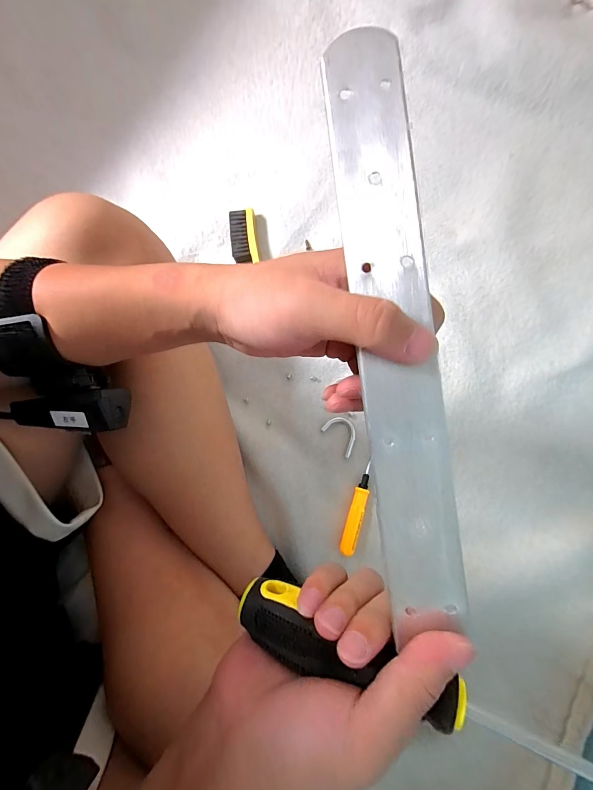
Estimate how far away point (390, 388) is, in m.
0.141
